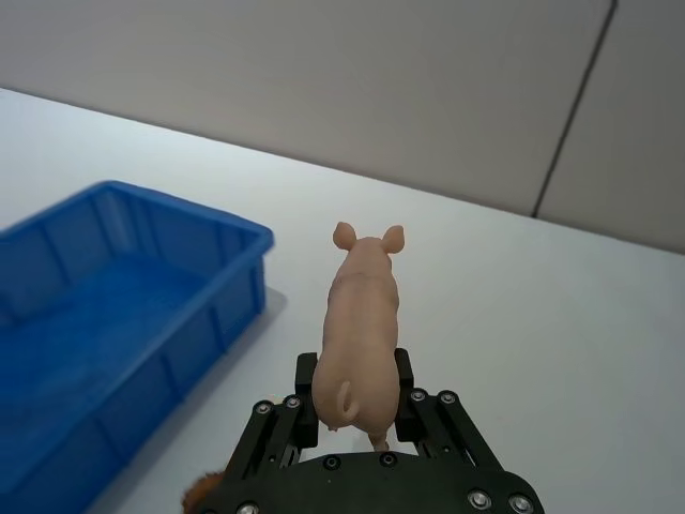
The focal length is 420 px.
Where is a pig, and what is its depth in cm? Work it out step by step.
Location: (360, 321)
Opposite edges: (323, 334), (397, 338)
Span in the image = sqrt((397 - 323)^2 + (338 - 334)^2) = 74 px
True span ≈ 2.8 cm
Distance from the camera = focal length * true span / span in the image = 420 * 2.8 / 74 = 15.9 cm
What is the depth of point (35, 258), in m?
0.323
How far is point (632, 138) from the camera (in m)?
0.418
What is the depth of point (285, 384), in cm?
29.8
